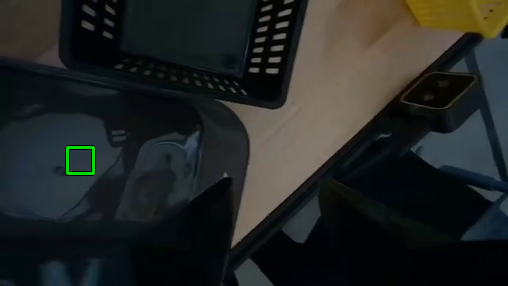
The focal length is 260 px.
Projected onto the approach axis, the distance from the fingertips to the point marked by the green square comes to 6.7 centimetres.
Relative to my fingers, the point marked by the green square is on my left.
